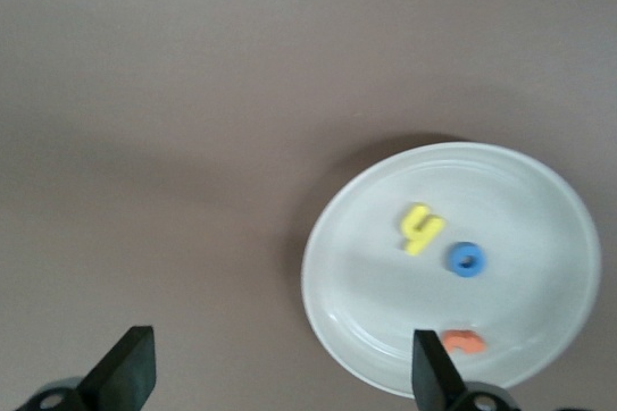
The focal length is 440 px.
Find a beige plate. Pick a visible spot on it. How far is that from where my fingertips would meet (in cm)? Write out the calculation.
Where the fingertips would meet: pixel (287, 338), depth ≈ 16.4 cm
Beige plate: pixel (541, 200), depth ≈ 29.3 cm
Ahead = object depth − fingertip depth = 29.3 − 16.4 = 12.9 cm
Right of the fingertips ≈ 16.1 cm
Down from the fingertips ≈ -4.5 cm
Distance = √(ahead² + right² + down²) = √(12.9² + 16.1² + (-4.5)²) = 21.1 cm
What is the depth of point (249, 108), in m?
0.298
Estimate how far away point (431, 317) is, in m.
0.333
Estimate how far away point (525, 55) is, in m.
0.279
